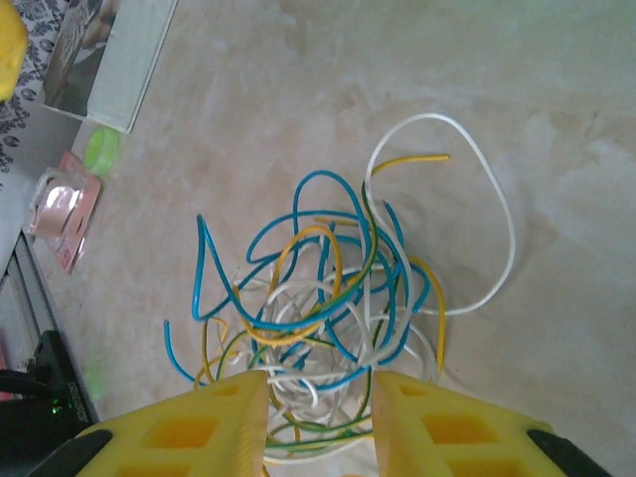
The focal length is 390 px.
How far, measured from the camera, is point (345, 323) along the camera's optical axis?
0.525 ft

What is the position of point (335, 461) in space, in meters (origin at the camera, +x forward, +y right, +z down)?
(0.154, 0.007, 0.087)

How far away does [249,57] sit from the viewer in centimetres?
24.8

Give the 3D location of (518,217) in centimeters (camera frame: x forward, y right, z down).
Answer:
(13.0, 6.7, -0.9)

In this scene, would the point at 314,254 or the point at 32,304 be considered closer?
the point at 314,254

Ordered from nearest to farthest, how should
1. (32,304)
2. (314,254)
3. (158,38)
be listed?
(314,254) → (158,38) → (32,304)

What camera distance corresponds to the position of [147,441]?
6.1 centimetres

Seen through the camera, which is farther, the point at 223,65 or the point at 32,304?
the point at 32,304

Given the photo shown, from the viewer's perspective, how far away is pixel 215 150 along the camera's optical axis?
252mm

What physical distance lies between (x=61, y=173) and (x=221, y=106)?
0.774ft

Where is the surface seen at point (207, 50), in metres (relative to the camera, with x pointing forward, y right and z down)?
(0.286, -0.082, -0.142)

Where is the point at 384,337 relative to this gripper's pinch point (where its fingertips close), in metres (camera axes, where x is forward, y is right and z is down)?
(0.050, 0.023, -0.001)

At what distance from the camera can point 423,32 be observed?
0.17 meters

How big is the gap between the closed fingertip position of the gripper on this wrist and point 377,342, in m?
0.06

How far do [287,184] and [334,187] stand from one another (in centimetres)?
3.1

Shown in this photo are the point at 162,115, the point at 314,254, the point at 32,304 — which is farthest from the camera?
the point at 32,304

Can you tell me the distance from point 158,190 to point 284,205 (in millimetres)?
135

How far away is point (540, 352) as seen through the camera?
11.8 cm

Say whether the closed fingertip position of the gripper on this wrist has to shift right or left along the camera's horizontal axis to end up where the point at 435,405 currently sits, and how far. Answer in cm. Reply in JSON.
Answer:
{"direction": "right", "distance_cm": 2.1}

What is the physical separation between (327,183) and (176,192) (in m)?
0.14

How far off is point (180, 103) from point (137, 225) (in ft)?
0.32

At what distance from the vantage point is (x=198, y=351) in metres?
0.22

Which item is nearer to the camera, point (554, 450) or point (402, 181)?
point (554, 450)

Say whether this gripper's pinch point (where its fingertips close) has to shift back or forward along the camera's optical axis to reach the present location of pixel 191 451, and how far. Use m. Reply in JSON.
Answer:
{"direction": "back", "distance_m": 0.035}

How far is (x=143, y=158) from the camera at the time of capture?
0.32 m

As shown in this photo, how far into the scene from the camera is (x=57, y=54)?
0.41m

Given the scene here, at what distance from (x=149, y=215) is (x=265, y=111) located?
0.13 meters
